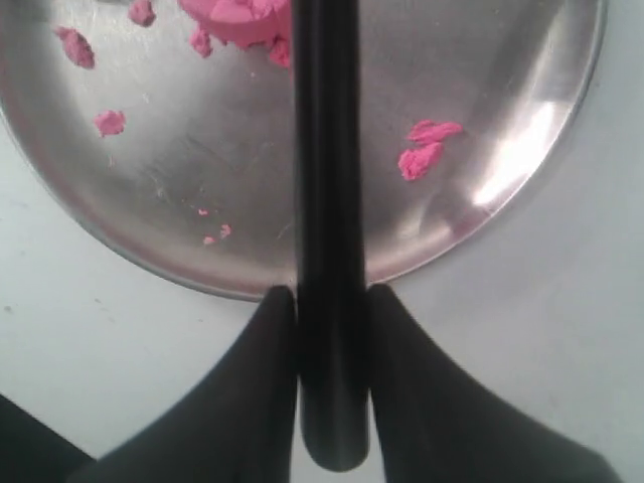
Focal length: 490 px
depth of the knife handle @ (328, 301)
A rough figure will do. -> 11 cm
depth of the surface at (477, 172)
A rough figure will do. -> 22 cm
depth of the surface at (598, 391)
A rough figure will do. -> 24 cm
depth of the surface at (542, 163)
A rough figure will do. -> 22 cm
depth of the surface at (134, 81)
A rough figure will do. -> 23 cm
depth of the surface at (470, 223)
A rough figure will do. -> 22 cm
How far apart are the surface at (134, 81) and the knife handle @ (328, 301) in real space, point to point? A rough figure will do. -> 16 cm
